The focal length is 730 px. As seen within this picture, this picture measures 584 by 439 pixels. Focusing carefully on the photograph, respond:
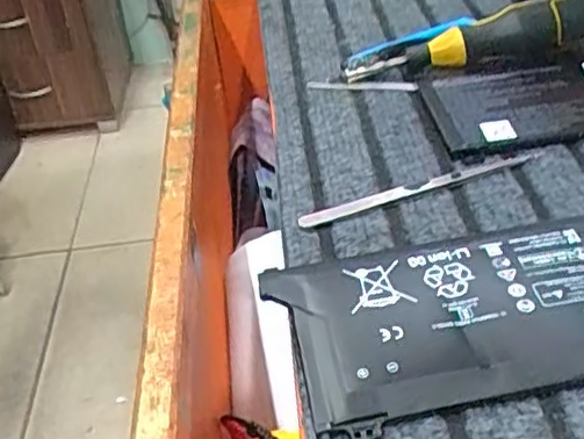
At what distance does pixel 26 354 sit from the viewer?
55.85 inches

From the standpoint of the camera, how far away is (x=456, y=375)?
0.914 ft

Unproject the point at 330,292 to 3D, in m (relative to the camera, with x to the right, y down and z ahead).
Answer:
(0.017, 0.032, 0.321)

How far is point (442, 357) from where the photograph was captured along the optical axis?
0.936 ft

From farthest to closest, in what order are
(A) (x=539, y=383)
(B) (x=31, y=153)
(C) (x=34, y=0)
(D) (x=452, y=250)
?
(B) (x=31, y=153) → (C) (x=34, y=0) → (D) (x=452, y=250) → (A) (x=539, y=383)

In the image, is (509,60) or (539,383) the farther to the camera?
(509,60)

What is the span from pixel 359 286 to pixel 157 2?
1.98 metres

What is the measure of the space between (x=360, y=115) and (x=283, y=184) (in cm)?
8.0

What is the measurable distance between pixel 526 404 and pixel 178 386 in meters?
0.14

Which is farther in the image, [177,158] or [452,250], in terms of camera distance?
[177,158]

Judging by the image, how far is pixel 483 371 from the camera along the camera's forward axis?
27.9 cm

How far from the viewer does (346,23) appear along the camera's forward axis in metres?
0.56

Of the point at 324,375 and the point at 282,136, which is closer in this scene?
the point at 324,375

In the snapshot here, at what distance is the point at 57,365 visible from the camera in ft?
4.56

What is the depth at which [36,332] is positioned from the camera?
57.15 inches

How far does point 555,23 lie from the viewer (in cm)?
45.8

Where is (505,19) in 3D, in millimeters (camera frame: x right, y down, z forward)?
(139, -130, 467)

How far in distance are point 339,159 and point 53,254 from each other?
4.500 feet

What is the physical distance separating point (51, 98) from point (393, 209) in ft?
5.84

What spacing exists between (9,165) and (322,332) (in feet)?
6.31

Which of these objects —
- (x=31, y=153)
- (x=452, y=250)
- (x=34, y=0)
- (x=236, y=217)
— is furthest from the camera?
(x=31, y=153)

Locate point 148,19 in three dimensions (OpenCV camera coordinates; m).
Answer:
(-0.438, -0.610, 2.230)

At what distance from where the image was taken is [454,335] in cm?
29.4
